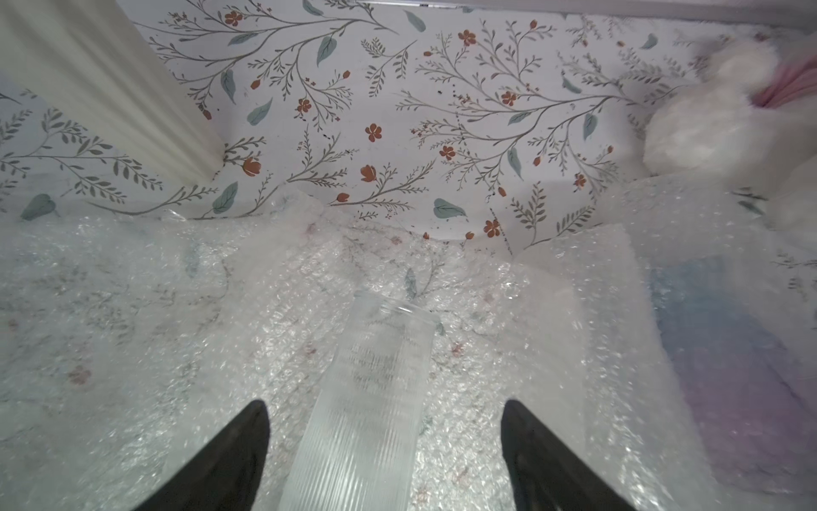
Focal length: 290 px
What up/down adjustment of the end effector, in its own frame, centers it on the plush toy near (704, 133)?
You'd move 6.5 cm up.
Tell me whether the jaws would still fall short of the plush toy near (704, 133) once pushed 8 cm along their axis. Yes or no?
yes
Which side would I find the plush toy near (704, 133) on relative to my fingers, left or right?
The plush toy near (704, 133)? right.
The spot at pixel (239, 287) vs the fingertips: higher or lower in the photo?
The spot at pixel (239, 287) is higher in the photo.
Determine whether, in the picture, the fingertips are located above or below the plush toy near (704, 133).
In the picture, the fingertips are below the plush toy near (704, 133).
